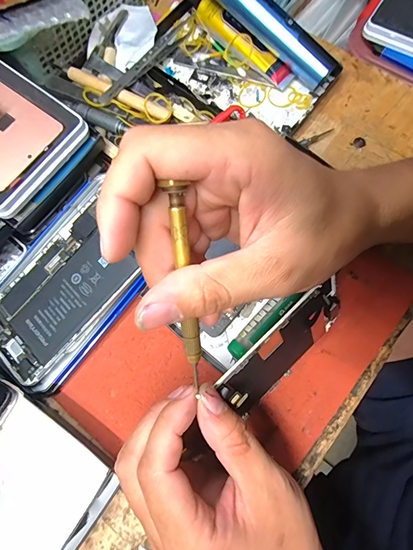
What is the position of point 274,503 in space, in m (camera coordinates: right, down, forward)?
(0.036, 0.119, 0.182)

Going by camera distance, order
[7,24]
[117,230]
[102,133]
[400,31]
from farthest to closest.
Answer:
[400,31], [102,133], [7,24], [117,230]

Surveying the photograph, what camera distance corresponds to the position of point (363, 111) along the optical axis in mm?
332

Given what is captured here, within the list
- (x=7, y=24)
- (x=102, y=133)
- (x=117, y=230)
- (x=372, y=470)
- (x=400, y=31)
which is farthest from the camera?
(x=372, y=470)

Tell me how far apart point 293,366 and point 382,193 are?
5.79 inches

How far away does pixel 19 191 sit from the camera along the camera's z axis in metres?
0.261

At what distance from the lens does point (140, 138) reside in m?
0.126

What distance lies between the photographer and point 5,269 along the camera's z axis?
0.291 meters

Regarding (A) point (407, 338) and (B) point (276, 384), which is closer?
(B) point (276, 384)

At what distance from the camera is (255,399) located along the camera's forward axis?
264mm

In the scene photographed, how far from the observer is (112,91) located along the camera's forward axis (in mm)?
316

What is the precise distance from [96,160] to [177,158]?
23.2 centimetres

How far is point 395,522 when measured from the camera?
368 millimetres

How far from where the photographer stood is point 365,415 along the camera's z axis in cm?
44.0

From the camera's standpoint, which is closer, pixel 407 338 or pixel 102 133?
pixel 102 133

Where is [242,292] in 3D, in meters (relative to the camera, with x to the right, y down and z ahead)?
(0.015, 0.007, 0.146)

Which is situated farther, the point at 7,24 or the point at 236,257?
the point at 7,24

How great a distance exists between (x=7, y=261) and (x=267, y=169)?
9.83 inches

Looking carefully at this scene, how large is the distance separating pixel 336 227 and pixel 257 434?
17.6cm

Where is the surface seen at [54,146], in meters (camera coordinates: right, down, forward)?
(-0.118, -0.100, 0.272)

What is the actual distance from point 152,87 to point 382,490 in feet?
1.611

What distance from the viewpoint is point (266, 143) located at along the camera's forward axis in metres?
0.134

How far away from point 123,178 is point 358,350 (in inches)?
9.04
